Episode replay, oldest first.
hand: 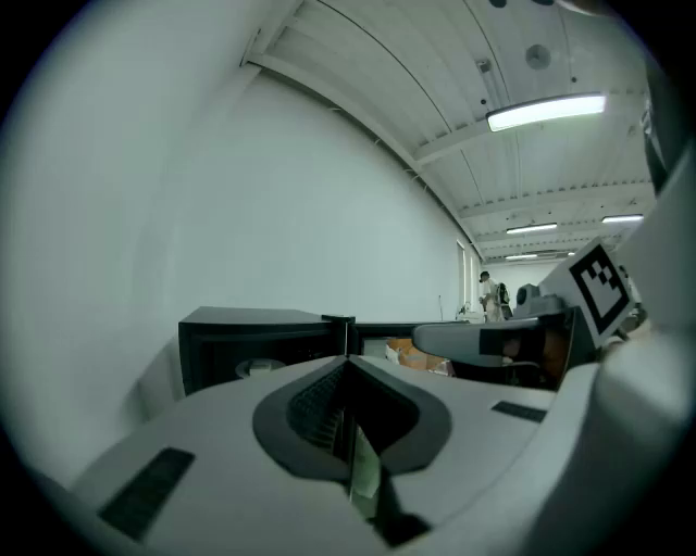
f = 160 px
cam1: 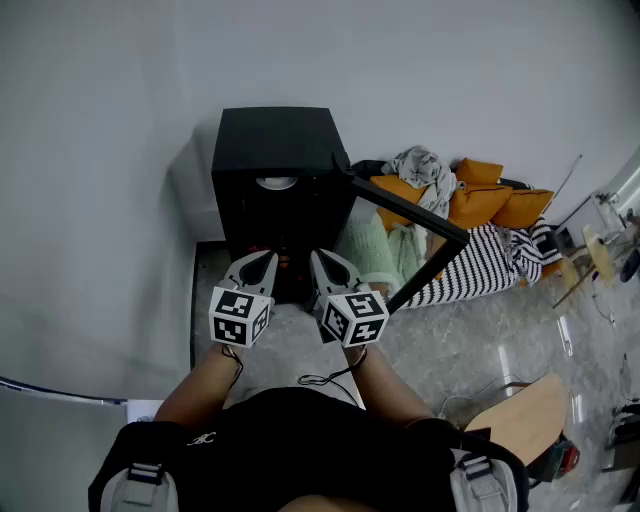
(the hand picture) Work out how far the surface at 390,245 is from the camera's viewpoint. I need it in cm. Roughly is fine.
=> It's 137cm away.
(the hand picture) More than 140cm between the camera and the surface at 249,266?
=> No.
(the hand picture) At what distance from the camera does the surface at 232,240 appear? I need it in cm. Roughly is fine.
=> It's about 64cm away.
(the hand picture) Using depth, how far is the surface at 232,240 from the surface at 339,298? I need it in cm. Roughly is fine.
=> My estimate is 67cm.
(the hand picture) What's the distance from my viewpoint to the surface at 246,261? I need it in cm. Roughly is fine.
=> 68cm.
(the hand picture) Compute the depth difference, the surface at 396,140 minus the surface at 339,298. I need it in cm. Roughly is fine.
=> 32cm more distance.
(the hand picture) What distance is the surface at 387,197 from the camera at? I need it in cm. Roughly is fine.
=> It's roughly 139cm from the lens.
